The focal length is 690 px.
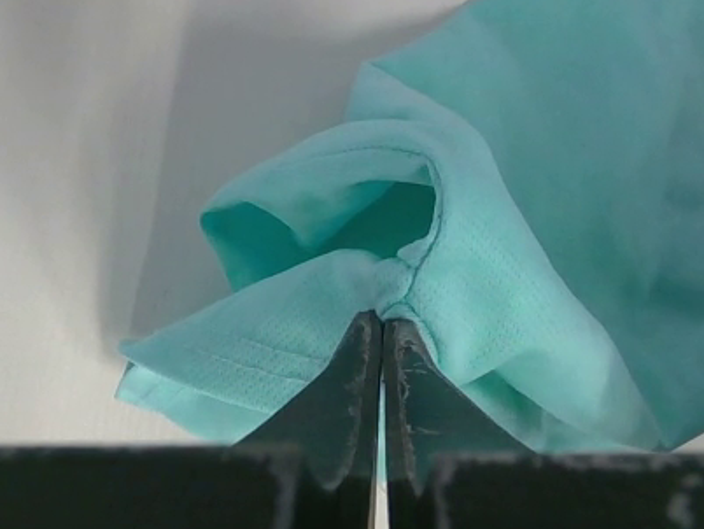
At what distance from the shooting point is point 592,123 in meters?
0.271

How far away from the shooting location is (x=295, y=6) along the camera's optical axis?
9.90 inches

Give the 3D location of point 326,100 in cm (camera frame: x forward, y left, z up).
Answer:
(26.1, 1.0, 6.3)

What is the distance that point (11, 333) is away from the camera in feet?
0.874

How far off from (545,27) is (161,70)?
0.148 metres

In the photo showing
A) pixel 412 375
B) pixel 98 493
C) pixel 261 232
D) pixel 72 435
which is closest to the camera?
pixel 98 493

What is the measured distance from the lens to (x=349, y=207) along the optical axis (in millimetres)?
225

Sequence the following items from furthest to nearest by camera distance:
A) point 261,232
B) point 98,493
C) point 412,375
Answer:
point 261,232 > point 412,375 > point 98,493

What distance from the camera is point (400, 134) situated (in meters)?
0.183

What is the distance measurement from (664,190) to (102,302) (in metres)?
0.232

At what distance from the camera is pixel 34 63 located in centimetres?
24.5

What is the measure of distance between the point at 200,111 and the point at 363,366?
17.2cm

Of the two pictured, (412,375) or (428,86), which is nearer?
(412,375)

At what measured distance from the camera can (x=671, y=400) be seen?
0.289 metres

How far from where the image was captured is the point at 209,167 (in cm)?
26.1

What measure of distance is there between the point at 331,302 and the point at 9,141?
0.151 meters

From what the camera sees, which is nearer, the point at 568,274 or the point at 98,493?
the point at 98,493

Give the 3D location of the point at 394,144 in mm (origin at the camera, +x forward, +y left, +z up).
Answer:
(183, -12, 32)

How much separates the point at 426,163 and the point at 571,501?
0.148m

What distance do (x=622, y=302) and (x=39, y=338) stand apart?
9.24 inches

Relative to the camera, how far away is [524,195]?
27.1 centimetres

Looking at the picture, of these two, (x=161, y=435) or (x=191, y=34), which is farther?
(x=161, y=435)

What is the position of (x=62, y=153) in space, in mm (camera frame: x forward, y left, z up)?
(253, 105, 41)
